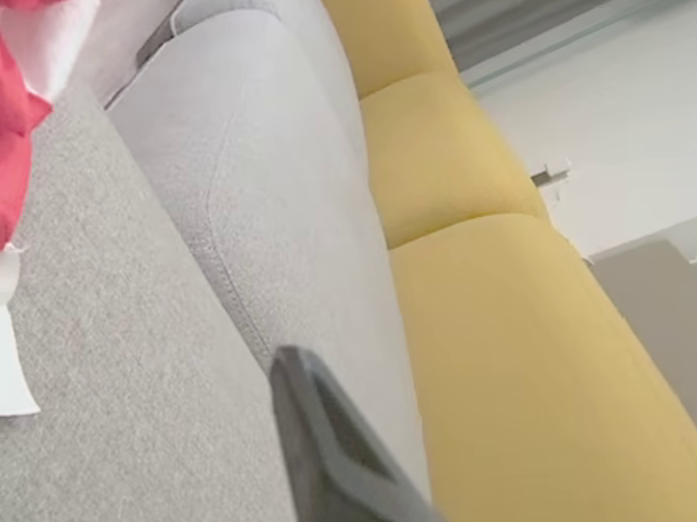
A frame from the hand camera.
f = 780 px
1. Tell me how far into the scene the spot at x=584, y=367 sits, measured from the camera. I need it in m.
1.251 m
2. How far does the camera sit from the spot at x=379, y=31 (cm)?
277.4 cm
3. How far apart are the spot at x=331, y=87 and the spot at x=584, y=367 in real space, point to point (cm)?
83.5 cm
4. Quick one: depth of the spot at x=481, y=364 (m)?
1.328 m
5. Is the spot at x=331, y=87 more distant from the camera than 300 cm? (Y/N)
N
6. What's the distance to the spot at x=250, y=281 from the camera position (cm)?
66.8 cm
